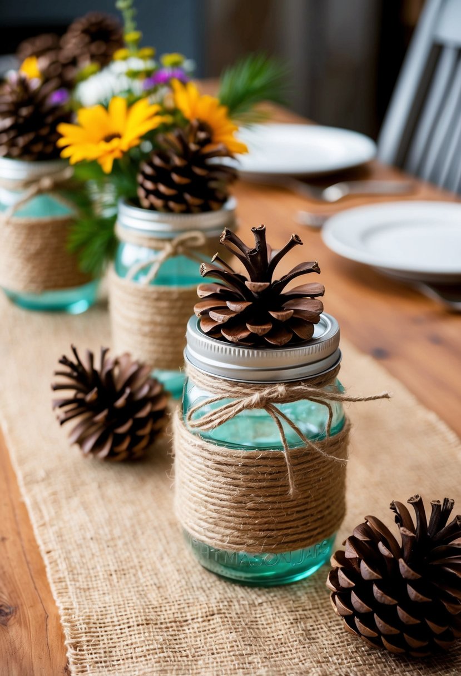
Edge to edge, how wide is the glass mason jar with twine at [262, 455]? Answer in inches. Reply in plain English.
The physical width of the glass mason jar with twine at [262, 455] comes out to 3.2 inches.
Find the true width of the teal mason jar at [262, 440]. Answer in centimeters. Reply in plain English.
From the image, the width of the teal mason jar at [262, 440] is estimated at 7.8 centimeters.
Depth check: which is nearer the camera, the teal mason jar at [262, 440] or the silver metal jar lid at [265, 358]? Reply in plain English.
Of the silver metal jar lid at [265, 358] and the teal mason jar at [262, 440], the one nearer the lens is the silver metal jar lid.
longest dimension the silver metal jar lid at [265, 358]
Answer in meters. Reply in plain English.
The actual length of the silver metal jar lid at [265, 358] is close to 0.071 meters.
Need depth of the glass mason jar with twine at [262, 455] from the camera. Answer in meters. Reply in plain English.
The range from the camera to the glass mason jar with twine at [262, 455] is 0.555 meters.
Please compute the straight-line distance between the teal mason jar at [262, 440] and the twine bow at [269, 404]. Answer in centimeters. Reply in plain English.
The distance of the teal mason jar at [262, 440] from the twine bow at [269, 404] is about 8.1 centimeters.
